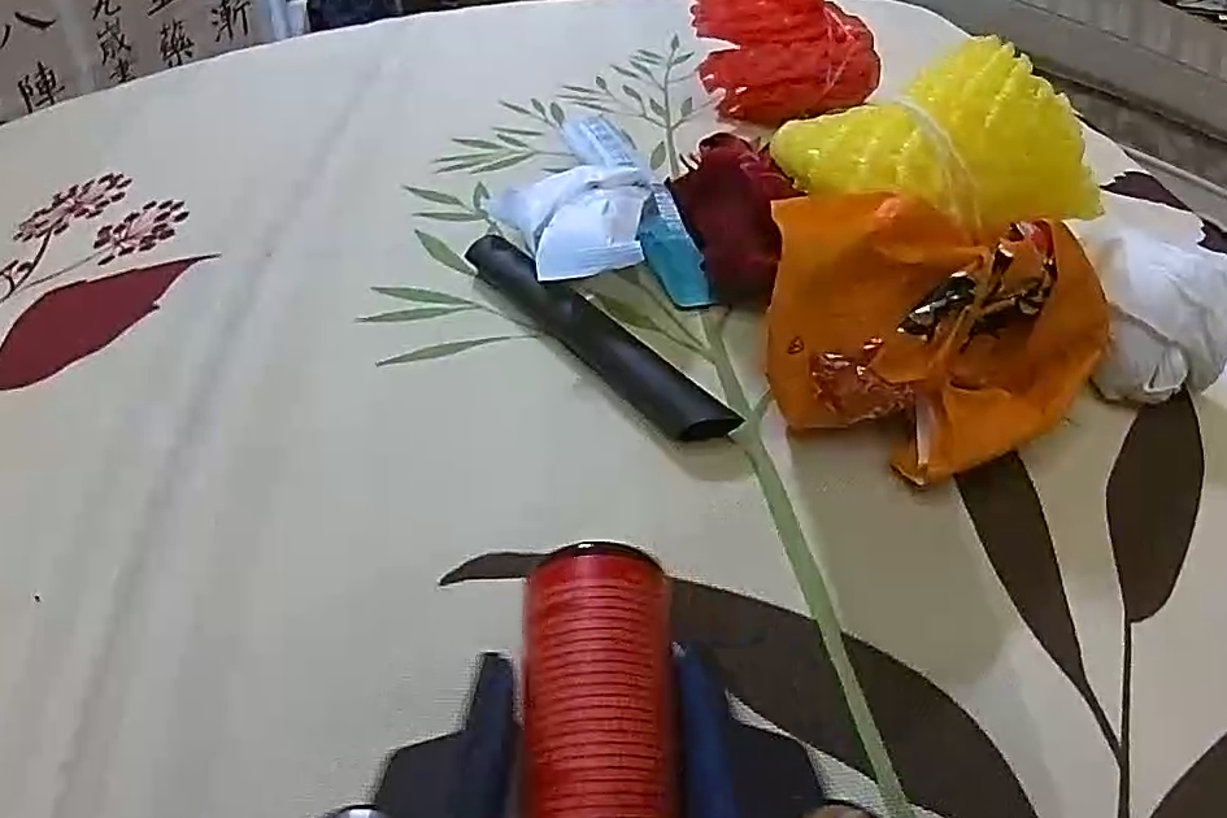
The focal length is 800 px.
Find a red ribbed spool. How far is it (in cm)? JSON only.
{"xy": [601, 758], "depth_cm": 10.0}
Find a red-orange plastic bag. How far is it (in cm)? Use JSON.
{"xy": [804, 56], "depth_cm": 24.3}
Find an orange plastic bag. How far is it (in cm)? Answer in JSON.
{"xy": [999, 366], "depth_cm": 14.4}
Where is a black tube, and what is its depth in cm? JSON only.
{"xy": [682, 408], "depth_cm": 16.3}
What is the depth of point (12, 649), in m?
0.13
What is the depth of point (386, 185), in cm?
25.0
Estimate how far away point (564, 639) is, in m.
0.11
